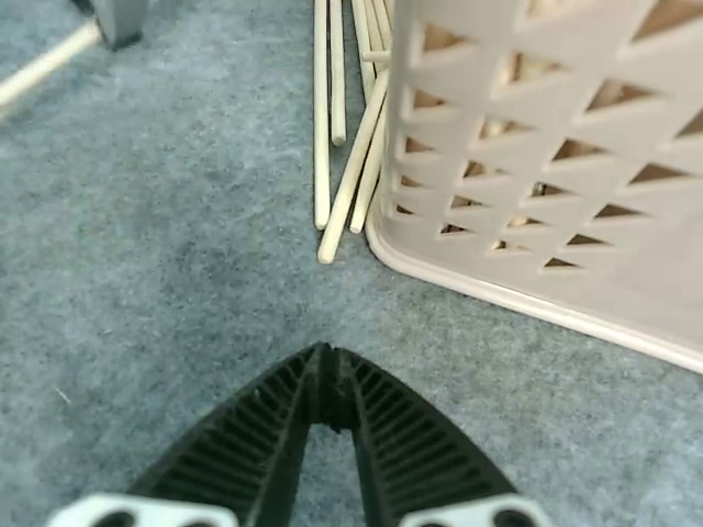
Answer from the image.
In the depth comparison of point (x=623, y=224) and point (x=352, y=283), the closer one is point (x=623, y=224).
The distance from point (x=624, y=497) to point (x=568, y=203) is 4 inches.
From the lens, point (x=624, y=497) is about 6 inches away.
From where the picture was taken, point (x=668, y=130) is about 3 inches away.
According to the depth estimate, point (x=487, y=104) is 4 inches from the camera.
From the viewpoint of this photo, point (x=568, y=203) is 5 inches away.
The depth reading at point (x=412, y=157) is 5 inches.
